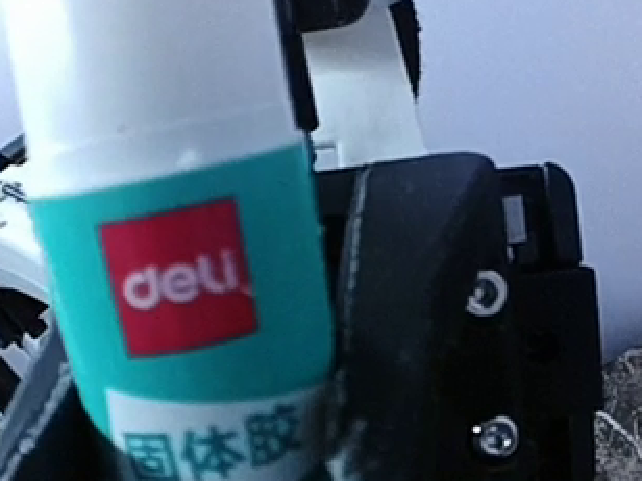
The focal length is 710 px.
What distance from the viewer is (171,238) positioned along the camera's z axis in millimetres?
50

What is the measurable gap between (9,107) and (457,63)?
15.27 inches

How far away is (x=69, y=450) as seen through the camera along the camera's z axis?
5.6cm

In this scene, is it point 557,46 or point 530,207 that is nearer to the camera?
point 530,207

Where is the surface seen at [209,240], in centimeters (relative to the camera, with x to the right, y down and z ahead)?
(-0.8, 0.0, 5.0)

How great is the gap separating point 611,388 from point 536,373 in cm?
51.5

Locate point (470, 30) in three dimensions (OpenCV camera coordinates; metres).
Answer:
(0.119, -0.175, 0.565)

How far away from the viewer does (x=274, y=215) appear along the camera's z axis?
0.172ft

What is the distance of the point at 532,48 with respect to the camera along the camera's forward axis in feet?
1.86

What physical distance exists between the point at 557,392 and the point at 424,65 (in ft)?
1.61

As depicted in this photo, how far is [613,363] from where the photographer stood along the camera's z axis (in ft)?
1.97

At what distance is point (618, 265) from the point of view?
24.30 inches

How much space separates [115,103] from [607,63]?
1.955 ft

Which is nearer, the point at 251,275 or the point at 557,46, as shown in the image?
the point at 251,275

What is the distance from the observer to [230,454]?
0.174 ft

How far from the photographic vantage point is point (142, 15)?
4.8 cm

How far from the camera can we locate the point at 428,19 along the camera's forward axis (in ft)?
1.85

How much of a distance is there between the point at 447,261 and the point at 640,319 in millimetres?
627

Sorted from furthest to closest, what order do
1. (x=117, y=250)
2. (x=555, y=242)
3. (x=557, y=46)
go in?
1. (x=557, y=46)
2. (x=555, y=242)
3. (x=117, y=250)

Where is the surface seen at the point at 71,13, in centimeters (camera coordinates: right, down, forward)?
(-1.8, -1.7, 4.8)

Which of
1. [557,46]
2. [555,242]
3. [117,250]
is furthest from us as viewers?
[557,46]

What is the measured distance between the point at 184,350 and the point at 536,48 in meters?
0.57

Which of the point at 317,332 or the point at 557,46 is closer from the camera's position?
the point at 317,332
